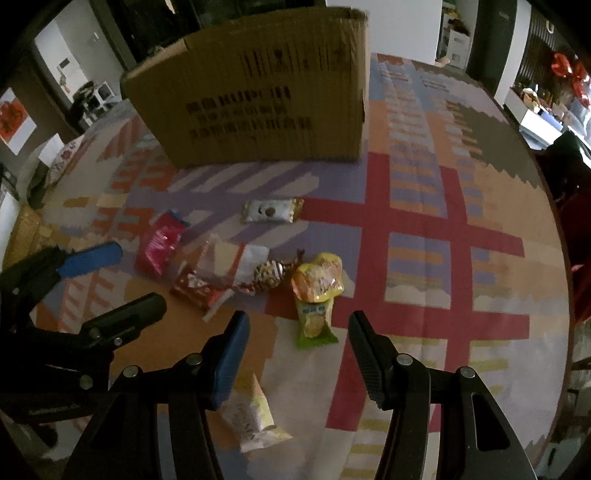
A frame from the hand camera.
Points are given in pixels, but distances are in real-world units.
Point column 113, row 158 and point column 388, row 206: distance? 52 centimetres.
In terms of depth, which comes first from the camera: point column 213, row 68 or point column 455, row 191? Point column 213, row 68.
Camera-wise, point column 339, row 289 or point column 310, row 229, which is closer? Point column 339, row 289.
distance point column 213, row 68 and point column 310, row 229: 17 centimetres.
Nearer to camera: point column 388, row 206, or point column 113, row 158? Point column 388, row 206.
